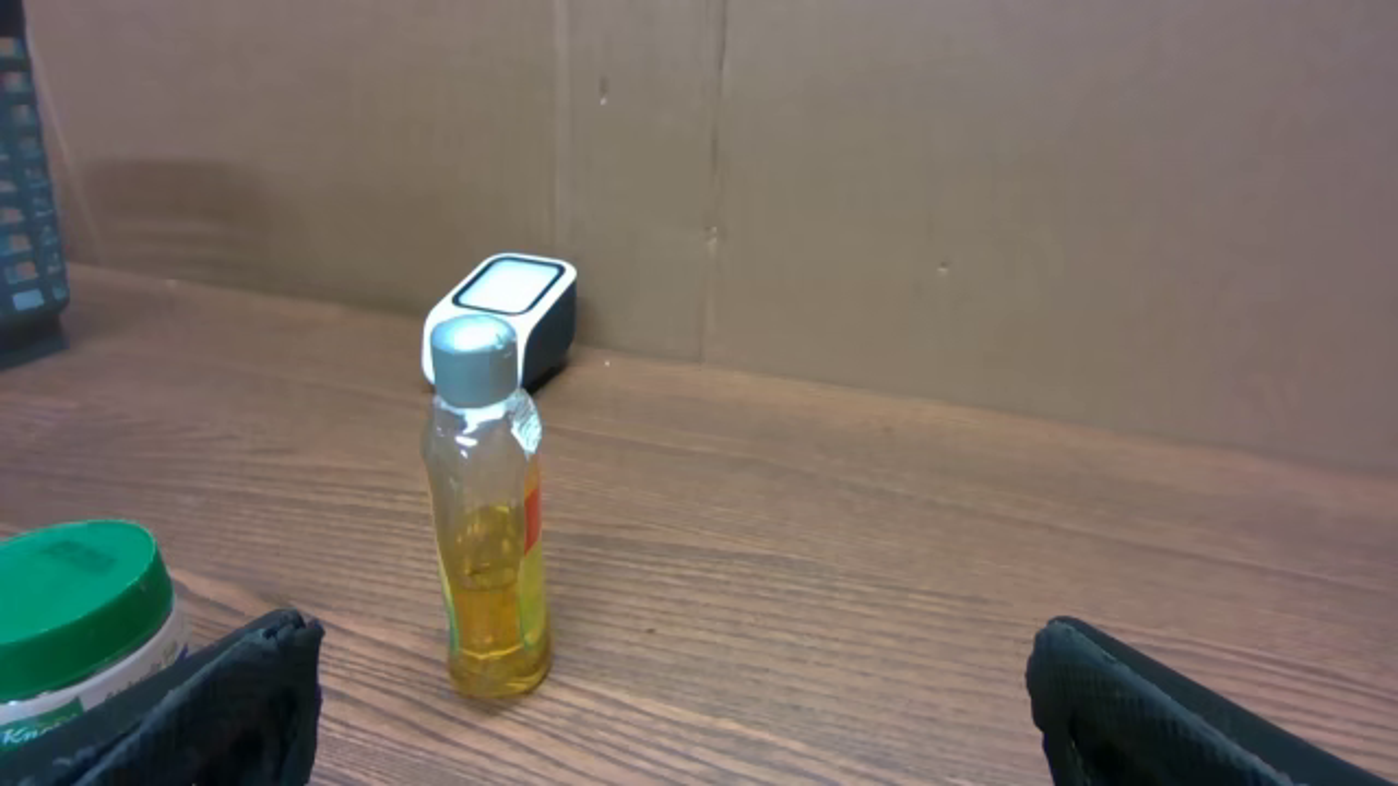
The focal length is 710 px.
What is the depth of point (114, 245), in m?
0.820
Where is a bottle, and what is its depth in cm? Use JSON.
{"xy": [486, 514], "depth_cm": 27.2}
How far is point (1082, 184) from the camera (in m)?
0.522
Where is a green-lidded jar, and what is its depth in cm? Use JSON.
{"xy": [79, 623], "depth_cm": 22.6}
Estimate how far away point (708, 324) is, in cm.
64.6
